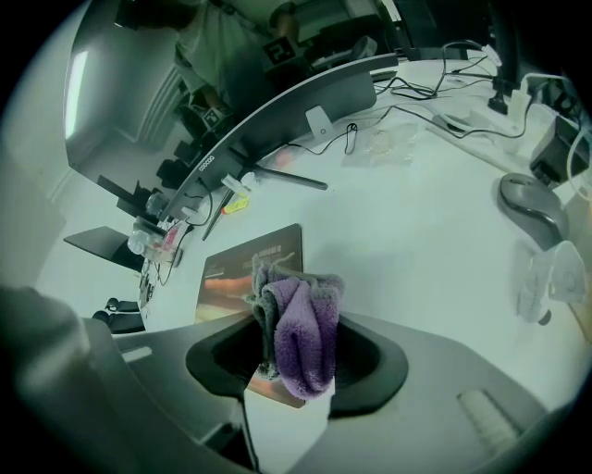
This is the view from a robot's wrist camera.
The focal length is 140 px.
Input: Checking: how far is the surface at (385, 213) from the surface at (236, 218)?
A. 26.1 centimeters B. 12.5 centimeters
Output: A.
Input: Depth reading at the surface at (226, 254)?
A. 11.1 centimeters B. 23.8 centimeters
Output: B.
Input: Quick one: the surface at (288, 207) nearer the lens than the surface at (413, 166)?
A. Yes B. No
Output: B.
